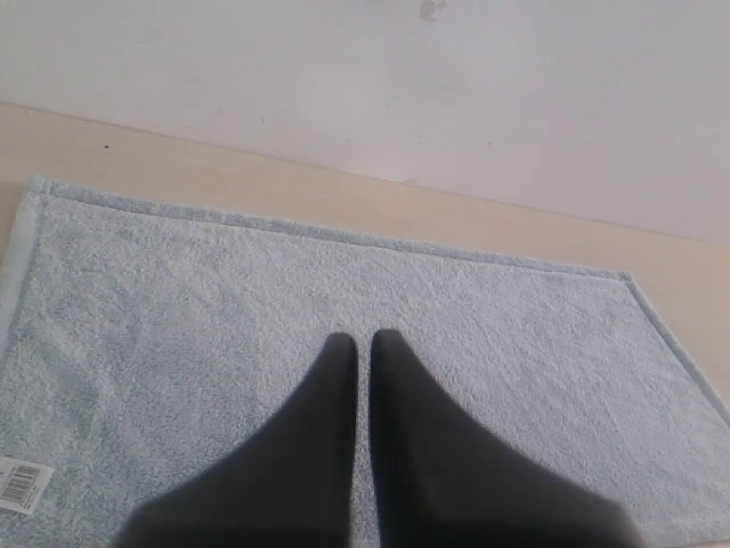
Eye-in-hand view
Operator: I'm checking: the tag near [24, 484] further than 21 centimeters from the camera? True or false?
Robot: true
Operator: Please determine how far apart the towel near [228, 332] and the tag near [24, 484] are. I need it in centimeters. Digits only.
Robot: 17.7
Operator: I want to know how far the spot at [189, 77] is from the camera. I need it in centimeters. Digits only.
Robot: 62.8
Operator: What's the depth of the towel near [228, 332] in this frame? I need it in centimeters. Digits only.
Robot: 47.4
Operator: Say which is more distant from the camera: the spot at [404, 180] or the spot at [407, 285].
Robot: spot at [404, 180]
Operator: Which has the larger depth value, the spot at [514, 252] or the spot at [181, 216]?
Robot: spot at [514, 252]
